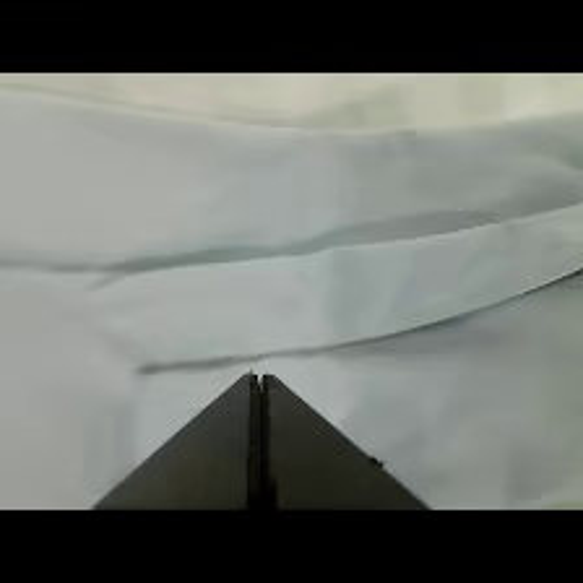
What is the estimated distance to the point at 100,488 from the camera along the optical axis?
10.40 inches

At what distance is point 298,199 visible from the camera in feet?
1.032

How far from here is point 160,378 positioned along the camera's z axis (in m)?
0.278

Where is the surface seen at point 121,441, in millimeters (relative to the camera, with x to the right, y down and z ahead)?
(-65, 60, 268)

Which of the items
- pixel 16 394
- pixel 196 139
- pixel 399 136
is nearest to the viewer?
pixel 16 394

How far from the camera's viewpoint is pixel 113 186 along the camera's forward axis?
10.66 inches

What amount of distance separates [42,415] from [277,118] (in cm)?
17.7

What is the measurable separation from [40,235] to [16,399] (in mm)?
67

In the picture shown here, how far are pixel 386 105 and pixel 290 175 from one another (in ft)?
0.250

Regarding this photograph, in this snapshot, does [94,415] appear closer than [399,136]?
Yes

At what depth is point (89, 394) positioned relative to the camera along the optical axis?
0.861ft

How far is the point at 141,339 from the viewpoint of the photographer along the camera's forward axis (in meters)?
0.274

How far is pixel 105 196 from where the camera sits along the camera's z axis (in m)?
0.269

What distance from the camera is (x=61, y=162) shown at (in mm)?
261

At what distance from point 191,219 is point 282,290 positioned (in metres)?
0.057

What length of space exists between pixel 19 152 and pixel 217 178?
87 mm

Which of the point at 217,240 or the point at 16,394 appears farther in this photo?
the point at 217,240

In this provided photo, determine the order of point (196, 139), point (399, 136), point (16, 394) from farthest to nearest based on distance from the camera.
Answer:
point (399, 136) > point (196, 139) > point (16, 394)

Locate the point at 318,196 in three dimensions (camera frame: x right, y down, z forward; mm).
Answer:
(24, -54, 320)

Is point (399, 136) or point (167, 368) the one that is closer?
point (167, 368)

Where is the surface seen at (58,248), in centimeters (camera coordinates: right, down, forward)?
(-8.8, -2.2, 25.9)

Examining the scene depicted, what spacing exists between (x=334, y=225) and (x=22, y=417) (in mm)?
174

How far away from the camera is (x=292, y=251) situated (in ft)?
1.029
